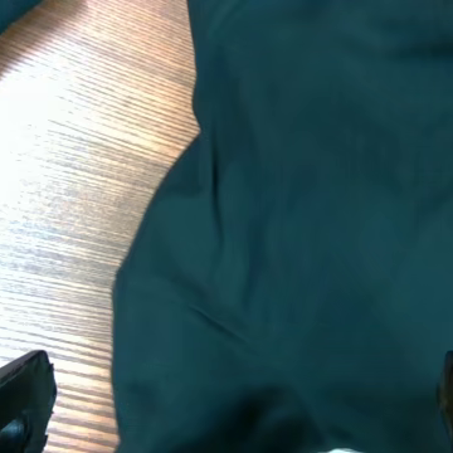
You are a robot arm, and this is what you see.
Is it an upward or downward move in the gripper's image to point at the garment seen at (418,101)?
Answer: Up
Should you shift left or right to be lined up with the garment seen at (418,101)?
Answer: Right
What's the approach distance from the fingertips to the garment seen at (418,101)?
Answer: 23.1 centimetres
